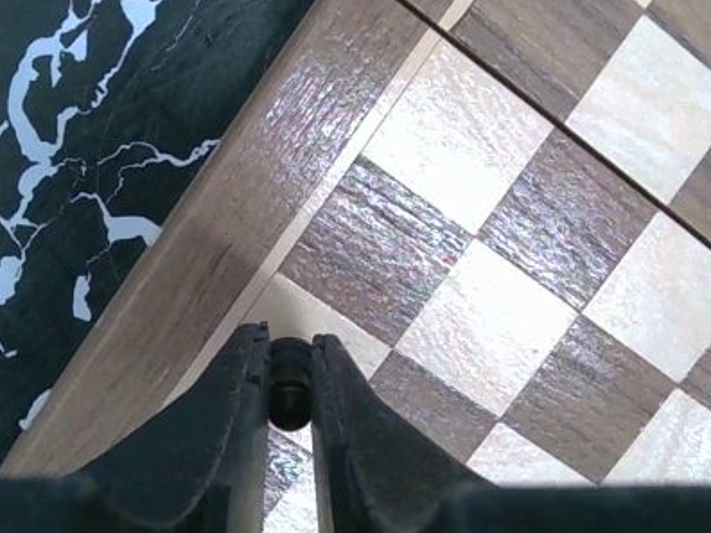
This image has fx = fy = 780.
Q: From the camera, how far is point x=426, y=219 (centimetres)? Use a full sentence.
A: Point x=426, y=219 has a depth from the camera of 16.5 centimetres.
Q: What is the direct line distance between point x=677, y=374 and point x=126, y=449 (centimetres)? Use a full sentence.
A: The distance separating point x=677, y=374 and point x=126, y=449 is roughly 13.8 centimetres.
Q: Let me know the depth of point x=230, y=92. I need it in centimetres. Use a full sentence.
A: The z-distance from the camera to point x=230, y=92 is 17.7 centimetres.
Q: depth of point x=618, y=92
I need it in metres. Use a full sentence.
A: From the viewpoint of this photo, point x=618, y=92 is 0.166 metres away.
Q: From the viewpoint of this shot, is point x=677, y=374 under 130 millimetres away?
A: no
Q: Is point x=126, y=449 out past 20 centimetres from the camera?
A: no
